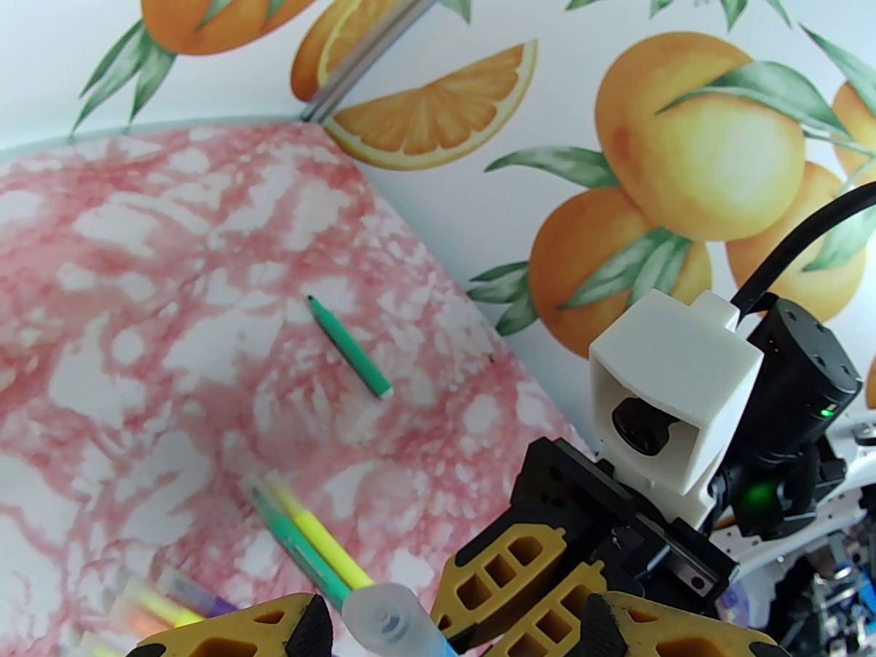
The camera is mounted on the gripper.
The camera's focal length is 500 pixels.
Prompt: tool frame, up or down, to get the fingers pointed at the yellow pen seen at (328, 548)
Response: down

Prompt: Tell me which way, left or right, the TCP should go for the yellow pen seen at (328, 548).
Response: left

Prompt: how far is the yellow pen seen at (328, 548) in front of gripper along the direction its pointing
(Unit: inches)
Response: 6.7

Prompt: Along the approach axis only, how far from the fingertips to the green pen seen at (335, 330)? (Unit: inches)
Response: 14.2

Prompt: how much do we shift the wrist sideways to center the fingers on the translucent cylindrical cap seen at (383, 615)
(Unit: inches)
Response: left 0.3

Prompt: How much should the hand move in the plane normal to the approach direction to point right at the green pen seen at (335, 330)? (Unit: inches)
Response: left 3.5, down 3.3

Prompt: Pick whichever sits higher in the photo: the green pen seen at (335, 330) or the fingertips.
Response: the green pen seen at (335, 330)

